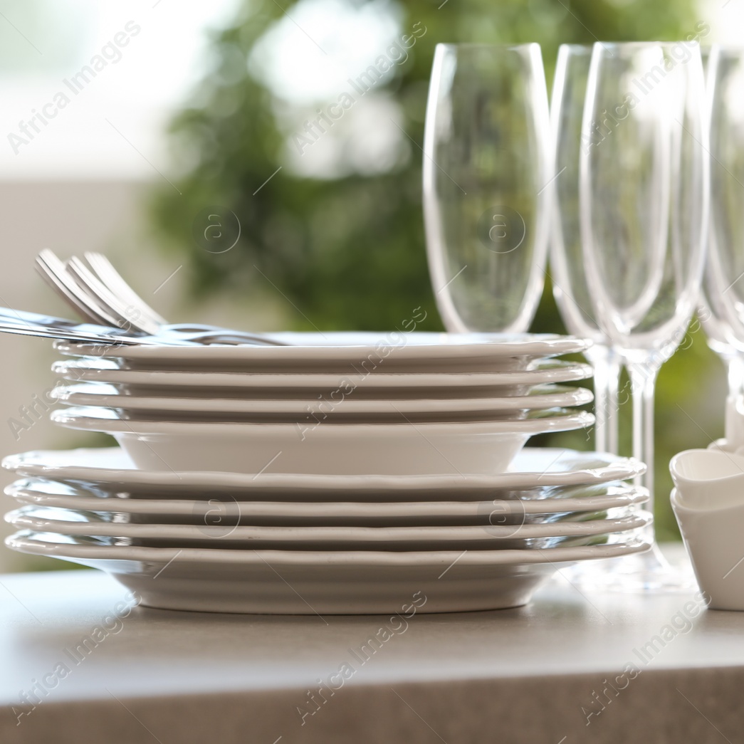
Confirm or deny: the champagne glass seen at 643,229 is wider than 0.04 m.
A) No
B) Yes
B
Next: overall length of the white ceramic bowl seen at 319,444.
A) 0.221 m
B) 0.421 m
C) 0.800 m
A
The champagne glass seen at 643,229: how long?
A) 0.149 m
B) 0.751 m
C) 0.255 m
D) 0.438 m
C
depth from camera for the white dinner plate seen at 322,488
A) 0.427 m
B) 0.231 m
C) 0.791 m
C
